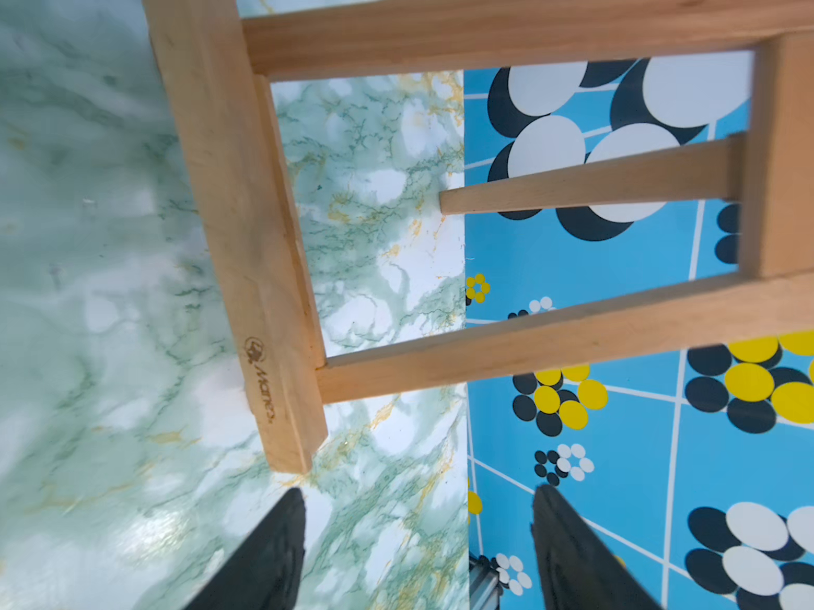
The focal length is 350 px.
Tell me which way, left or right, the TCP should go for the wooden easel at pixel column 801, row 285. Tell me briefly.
Confirmed: right.
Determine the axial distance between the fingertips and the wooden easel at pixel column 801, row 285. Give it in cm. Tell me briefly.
About 4 centimetres.
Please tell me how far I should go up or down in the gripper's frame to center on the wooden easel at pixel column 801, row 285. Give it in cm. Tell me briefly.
4 centimetres up in the tool frame.
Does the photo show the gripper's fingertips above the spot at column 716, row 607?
Yes.
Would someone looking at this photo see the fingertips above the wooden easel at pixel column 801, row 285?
No.
